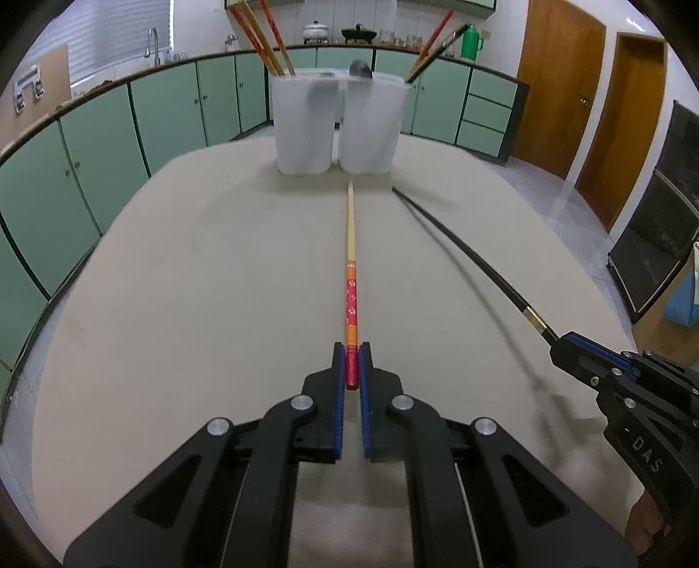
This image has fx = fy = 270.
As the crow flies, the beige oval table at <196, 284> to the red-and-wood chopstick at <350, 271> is 117 millimetres.
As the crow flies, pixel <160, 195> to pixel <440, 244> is 338 millimetres.
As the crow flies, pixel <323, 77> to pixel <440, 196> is 183 millimetres.
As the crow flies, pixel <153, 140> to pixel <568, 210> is 2815 millimetres.
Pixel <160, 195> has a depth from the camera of 269 millimetres.
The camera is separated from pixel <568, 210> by 1498 millimetres.
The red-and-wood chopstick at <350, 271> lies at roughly 177 millimetres from the camera.
